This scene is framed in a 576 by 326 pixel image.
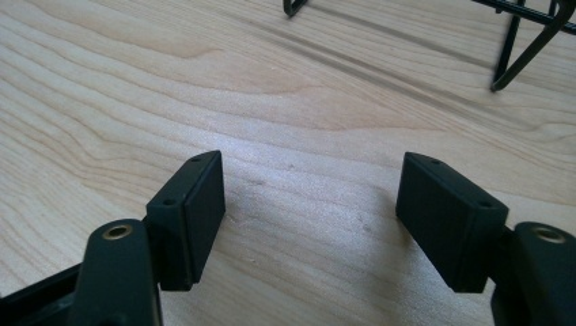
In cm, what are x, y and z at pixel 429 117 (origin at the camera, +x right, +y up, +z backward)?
(6.1, 1.9, -12.6)

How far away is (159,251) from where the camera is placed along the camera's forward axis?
6.6cm

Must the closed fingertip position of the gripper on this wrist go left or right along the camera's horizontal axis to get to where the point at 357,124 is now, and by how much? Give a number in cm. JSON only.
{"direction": "right", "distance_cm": 2.1}

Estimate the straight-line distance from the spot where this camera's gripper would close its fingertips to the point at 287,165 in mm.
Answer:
11

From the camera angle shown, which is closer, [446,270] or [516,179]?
[446,270]

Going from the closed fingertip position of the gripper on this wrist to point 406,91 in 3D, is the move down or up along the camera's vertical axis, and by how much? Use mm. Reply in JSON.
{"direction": "up", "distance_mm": 39}

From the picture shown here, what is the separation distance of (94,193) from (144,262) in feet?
0.234

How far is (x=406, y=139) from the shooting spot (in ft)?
0.396

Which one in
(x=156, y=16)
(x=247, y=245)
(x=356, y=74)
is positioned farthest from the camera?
(x=156, y=16)

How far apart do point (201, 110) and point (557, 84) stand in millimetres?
162

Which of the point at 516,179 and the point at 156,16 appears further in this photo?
the point at 156,16

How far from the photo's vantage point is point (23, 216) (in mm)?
105

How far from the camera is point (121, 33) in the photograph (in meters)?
0.152

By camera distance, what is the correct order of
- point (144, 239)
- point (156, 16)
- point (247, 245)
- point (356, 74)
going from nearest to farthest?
point (144, 239) < point (247, 245) < point (356, 74) < point (156, 16)

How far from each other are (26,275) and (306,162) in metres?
0.102

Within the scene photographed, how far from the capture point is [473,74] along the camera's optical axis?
0.454 ft

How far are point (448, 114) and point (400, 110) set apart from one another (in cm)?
2.1

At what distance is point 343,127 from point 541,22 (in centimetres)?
7.9

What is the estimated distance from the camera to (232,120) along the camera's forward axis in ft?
0.411

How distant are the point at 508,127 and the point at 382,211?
7.0 cm

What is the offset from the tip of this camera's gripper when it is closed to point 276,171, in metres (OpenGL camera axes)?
(-0.013, 0.003, -0.001)

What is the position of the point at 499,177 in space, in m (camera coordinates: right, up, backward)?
(0.081, -0.006, -0.113)

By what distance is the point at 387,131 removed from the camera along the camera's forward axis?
12.3cm

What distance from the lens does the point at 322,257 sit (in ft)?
0.323

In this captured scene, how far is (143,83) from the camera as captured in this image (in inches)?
5.33

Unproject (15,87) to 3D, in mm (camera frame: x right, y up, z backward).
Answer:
(-125, 34, -135)

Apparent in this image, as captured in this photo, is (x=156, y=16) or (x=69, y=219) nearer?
(x=69, y=219)
